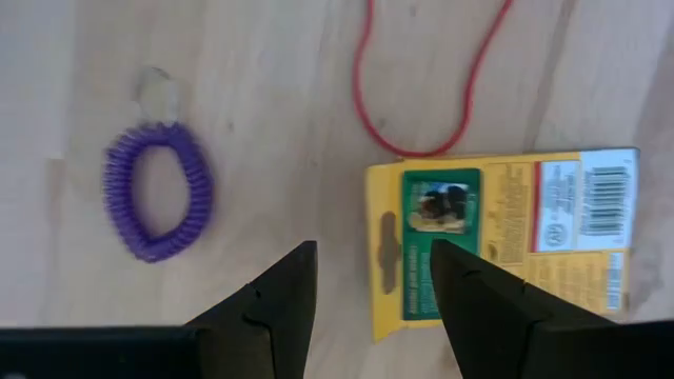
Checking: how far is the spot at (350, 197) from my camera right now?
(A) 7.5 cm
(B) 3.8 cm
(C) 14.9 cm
C
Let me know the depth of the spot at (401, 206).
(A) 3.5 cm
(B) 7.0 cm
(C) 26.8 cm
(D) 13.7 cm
D
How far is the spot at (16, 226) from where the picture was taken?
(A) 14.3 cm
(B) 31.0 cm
A
